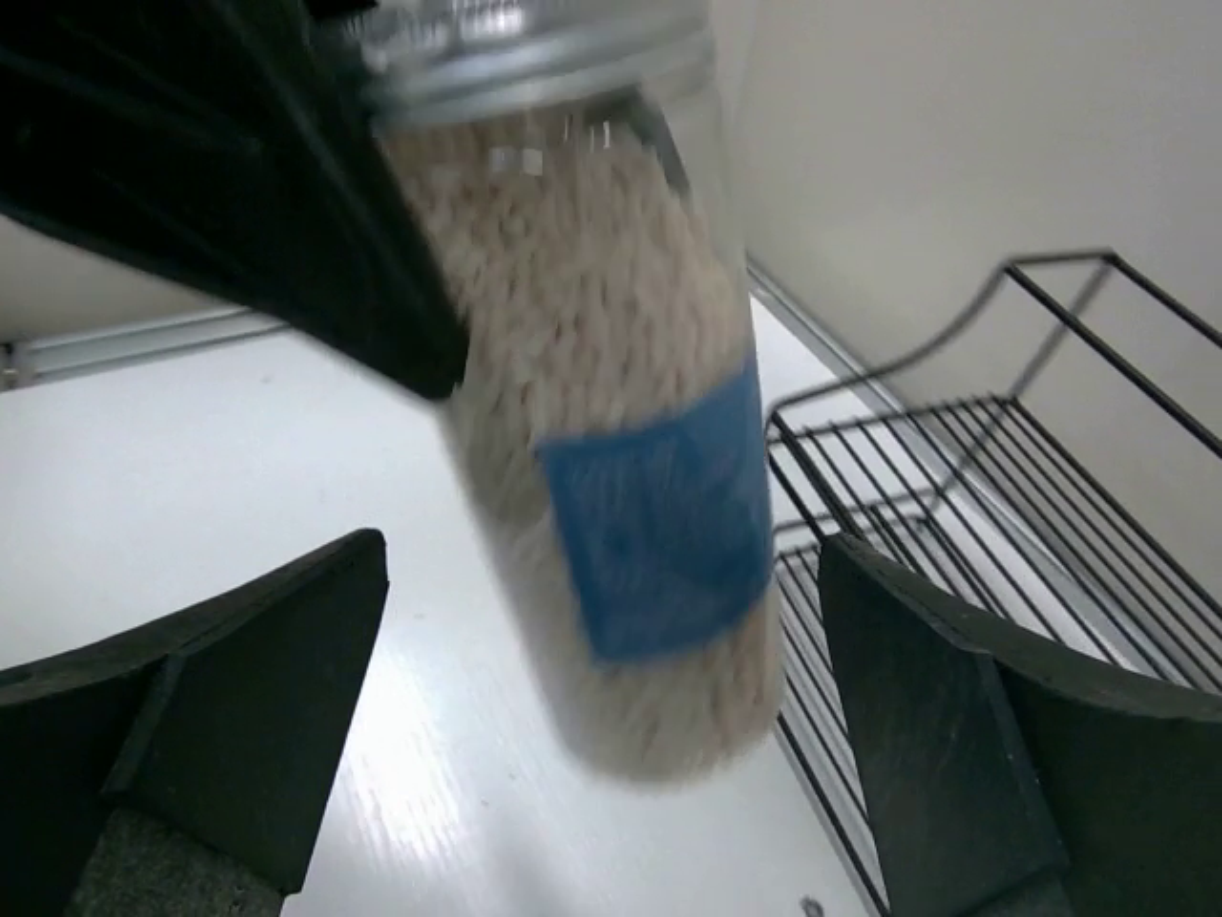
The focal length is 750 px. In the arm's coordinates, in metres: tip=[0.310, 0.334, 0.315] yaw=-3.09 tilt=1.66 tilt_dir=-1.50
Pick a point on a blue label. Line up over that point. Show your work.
Blue label: at (663, 514)
Spot straight below the gripper: (598, 549)
Error right in the image ~ 0.007 m
Error up in the image ~ -0.012 m (as if seen from straight overhead; perspective puts the point's pixel above the landing spot)
Image right, in the arm's axes = (cos(yaw), sin(yaw)) = (cos(-3.09), sin(-3.09)) = (-0.999, -0.052)
Image up, in the arm's axes = (-sin(yaw), cos(yaw)) = (0.052, -0.999)
Move = error right * image right + error up * image up = 0.007 * (-0.999, -0.052) + (-0.012) * (0.052, -0.999) = (-0.008, 0.012) m
Goal = tip + move = (0.310, 0.334) + (-0.008, 0.012) = (0.302, 0.346) m
Distance to move = sqrt((-0.008)**2 + 0.012**2) = 0.014 m
Lined up before moving (within 0.02 m)? 0.014 < 0.02, so yes
